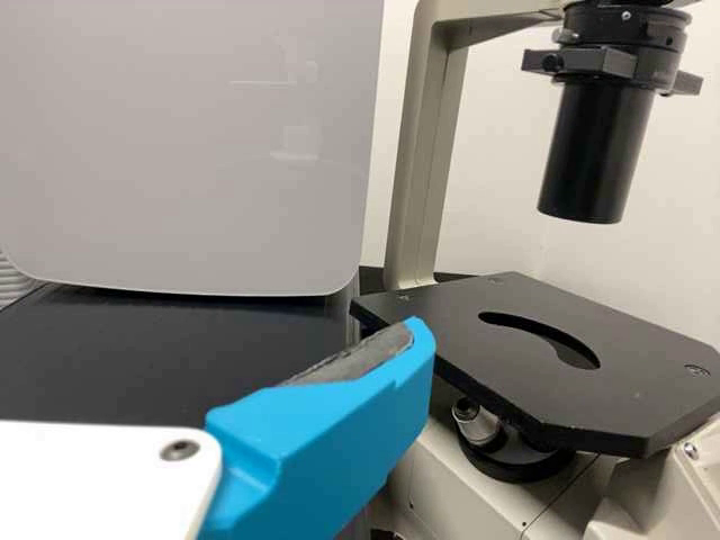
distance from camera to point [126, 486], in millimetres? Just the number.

57

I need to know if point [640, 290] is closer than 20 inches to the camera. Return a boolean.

False

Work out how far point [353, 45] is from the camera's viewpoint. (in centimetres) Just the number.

38.4

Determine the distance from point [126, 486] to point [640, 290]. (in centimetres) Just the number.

84.1

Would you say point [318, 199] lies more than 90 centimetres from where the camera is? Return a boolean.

False

